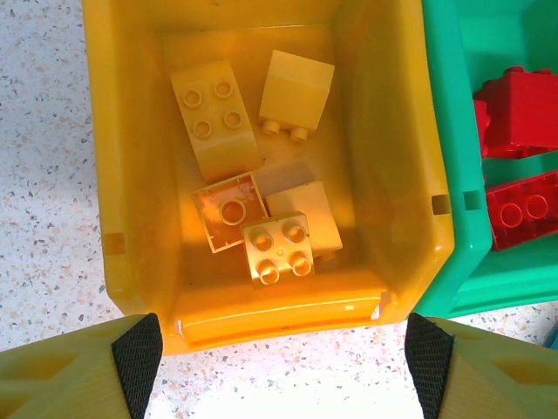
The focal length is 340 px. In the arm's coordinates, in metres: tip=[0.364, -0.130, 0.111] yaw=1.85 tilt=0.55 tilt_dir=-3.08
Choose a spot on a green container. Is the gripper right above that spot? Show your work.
Green container: at (499, 35)
Spot straight below the gripper: (267, 294)
Gap right in the picture ≈ 0.146 m
Gap up in the picture ≈ 0.149 m
Picture right, in the arm's axes = (cos(yaw), sin(yaw)) = (cos(1.85), sin(1.85)) = (-0.276, 0.961)
Picture up, in the arm's axes = (-sin(yaw), cos(yaw)) = (-0.961, -0.276)
Move = gap right × picture right + gap up × picture up = 0.146 × (-0.276, 0.961) + 0.149 × (-0.961, -0.276) = (-0.183, 0.099) m
Goal = tip + move = (0.364, -0.130) + (-0.183, 0.099) = (0.181, -0.031) m
Length of the move = √((-0.183)² + 0.099²) = 0.208 m
Lined up (within 0.02 m)? 0.208 ≥ 0.02, so no
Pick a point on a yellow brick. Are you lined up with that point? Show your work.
Yellow brick: at (206, 89)
Spot straight below the gripper: (267, 294)
Gap right in the picture ≈ -0.030 m
Gap up in the picture ≈ 0.100 m
Picture right, in the arm's axes = (cos(yaw), sin(yaw)) = (cos(1.85), sin(1.85)) = (-0.276, 0.961)
Picture up, in the arm's axes = (-sin(yaw), cos(yaw)) = (-0.961, -0.276)
Move = gap right × picture right + gap up × picture up = -0.030 × (-0.276, 0.961) + 0.100 × (-0.961, -0.276) = (-0.088, -0.056) m
Goal = tip + move = (0.364, -0.130) + (-0.088, -0.056) = (0.276, -0.186) m
Length of the move = √((-0.088)² + (-0.056)²) = 0.104 m
Lined up (within 0.02 m)? 0.104 ≥ 0.02, so no
